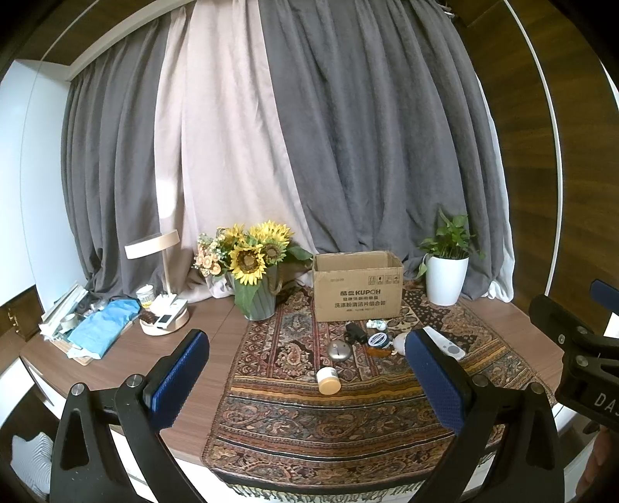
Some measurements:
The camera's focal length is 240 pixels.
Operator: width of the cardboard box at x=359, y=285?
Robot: 0.222 m
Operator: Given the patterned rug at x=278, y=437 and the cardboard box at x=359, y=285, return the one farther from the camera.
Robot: the cardboard box
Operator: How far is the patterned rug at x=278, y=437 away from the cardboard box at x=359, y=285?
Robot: 0.394 m
